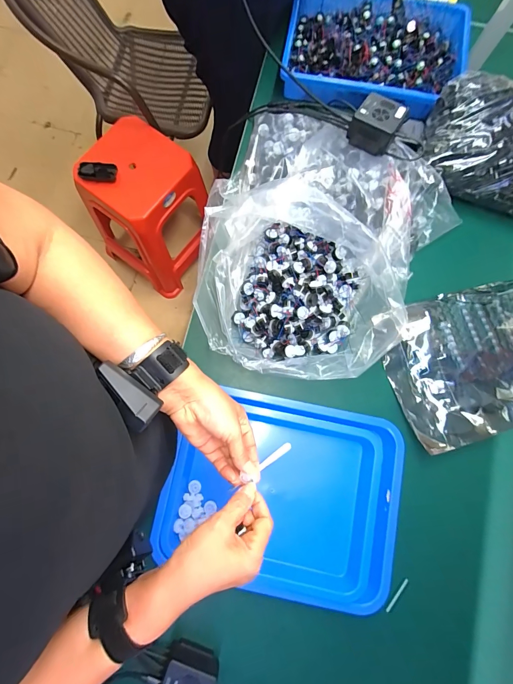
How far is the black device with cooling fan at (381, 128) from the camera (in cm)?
56.3
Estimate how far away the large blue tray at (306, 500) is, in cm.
53.3
